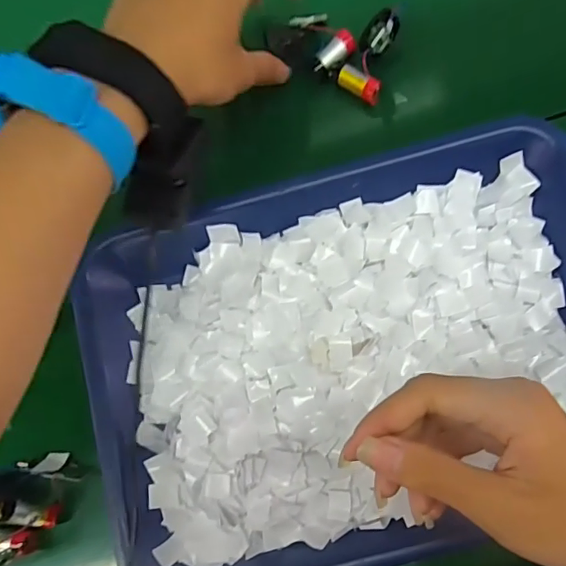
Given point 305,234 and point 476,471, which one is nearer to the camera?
point 476,471

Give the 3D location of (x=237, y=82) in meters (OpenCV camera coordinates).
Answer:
(-0.022, -0.115, 0.335)

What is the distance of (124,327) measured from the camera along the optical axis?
36.8 cm

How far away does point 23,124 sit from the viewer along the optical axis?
26.4cm

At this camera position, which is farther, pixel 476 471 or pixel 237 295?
pixel 237 295

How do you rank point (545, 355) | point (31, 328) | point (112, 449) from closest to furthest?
point (31, 328), point (545, 355), point (112, 449)

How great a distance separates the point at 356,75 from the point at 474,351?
0.712 feet

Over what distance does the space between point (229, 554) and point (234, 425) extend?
81 mm

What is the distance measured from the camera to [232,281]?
356 mm

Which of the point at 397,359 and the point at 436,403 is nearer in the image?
the point at 436,403

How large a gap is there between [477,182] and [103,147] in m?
0.222

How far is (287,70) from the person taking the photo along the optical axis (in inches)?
15.66

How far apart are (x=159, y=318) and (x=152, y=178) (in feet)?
0.319

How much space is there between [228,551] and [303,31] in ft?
1.158

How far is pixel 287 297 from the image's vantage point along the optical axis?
341 millimetres

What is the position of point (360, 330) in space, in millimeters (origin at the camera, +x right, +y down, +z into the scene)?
(52, 32, 320)

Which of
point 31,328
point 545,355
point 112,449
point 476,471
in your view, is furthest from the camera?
point 112,449

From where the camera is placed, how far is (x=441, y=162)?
0.332 m

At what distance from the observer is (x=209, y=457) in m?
0.312

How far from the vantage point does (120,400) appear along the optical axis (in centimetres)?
34.2

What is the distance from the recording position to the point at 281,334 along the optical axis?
0.334m

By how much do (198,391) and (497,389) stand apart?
205 mm

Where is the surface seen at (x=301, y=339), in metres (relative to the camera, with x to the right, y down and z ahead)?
(0.014, 0.039, 0.328)
